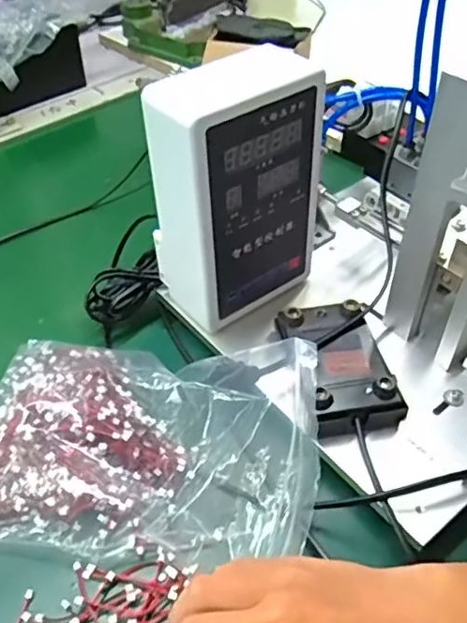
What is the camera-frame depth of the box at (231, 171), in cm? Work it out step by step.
Edges: (224, 57), (249, 312)
True size across the view ≈ 18.4 cm
Size in pixels = √((249 - 224)² + (312 - 57)²) = 256 px
Focal length ≈ 590 px
Depth = focal length × true size / size in pixels = 590 × 18.4 / 256 = 42.4 cm
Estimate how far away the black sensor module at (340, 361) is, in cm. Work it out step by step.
Edges: (316, 306), (367, 431)
True size across the view ≈ 9.4 cm
Size in pixels = √((367 - 316)² + (431 - 306)²) = 135 px
Depth = focal length × true size / size in pixels = 590 × 9.4 / 135 = 41.1 cm
